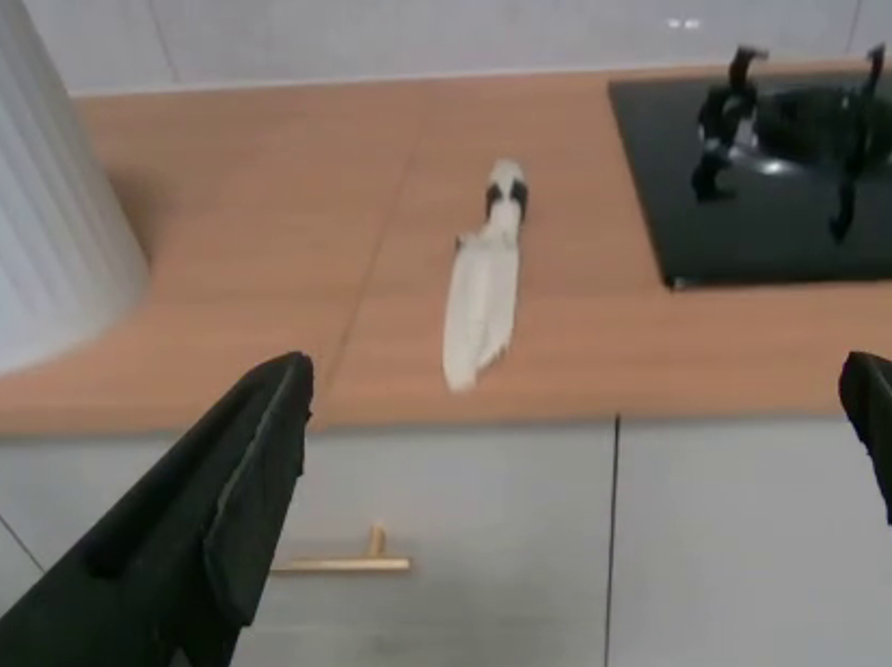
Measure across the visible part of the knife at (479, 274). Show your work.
True span ~ 4.2 cm
Opposite edges: (452, 272), (519, 279)
Apparent span = sqrt((519 - 452)**2 + (279 - 272)**2) = 67 px
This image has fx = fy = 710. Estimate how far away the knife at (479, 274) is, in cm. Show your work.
Distance = focal length * true span / apparent span = 710 * 4.2 / 67 = 44.5 cm
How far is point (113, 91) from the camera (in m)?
0.83
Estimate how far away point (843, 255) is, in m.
0.45
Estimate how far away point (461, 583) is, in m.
0.54
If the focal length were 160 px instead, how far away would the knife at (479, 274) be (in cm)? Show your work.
Distance = focal length * true span / apparent span = 160 * 4.2 / 67 = 10.0 cm
